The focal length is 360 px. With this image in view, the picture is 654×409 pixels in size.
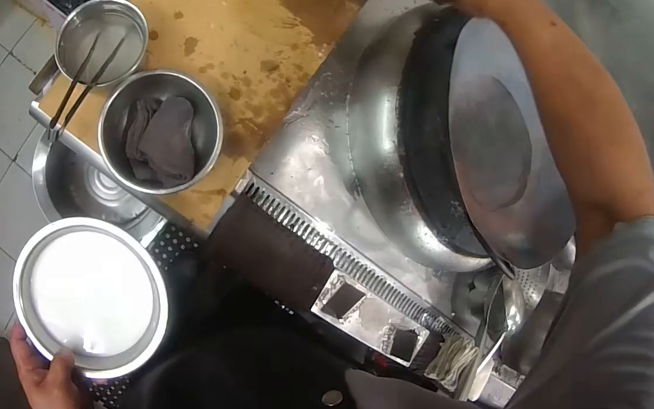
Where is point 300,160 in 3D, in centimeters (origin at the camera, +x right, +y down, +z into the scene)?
(-4.2, -7.1, 58.5)

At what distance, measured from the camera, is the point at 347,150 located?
2.027ft

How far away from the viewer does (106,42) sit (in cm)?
38.5

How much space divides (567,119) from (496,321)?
666 mm

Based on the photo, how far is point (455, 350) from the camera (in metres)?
0.63

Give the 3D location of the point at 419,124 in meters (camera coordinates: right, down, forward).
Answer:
(0.148, -0.122, 0.548)

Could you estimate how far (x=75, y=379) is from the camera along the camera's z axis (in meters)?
0.27

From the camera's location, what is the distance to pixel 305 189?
1.942 feet

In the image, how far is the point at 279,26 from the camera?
511mm

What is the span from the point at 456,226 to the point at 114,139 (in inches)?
21.19

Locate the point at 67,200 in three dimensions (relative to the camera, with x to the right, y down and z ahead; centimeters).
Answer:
(-56.2, 0.2, 64.4)

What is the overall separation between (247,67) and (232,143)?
0.381 ft

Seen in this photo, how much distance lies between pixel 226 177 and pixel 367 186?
249 millimetres

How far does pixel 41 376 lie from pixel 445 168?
1.986 ft

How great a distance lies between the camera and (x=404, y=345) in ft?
2.02

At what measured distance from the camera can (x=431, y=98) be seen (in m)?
0.54

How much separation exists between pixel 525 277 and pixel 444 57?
1.877 feet

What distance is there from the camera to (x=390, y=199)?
59.4cm
